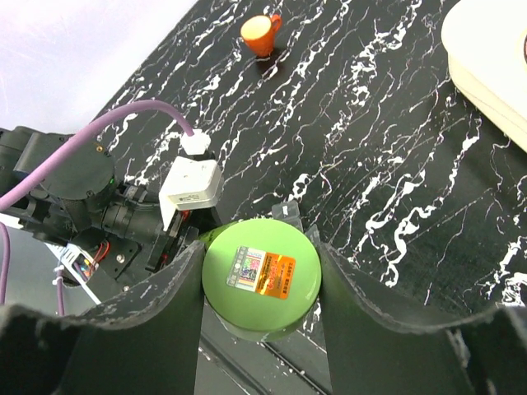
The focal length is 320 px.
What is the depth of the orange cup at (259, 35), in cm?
62.1
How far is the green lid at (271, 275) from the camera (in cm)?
12.7
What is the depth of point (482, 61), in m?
0.426
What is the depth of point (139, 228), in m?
0.327
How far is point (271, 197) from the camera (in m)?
0.523
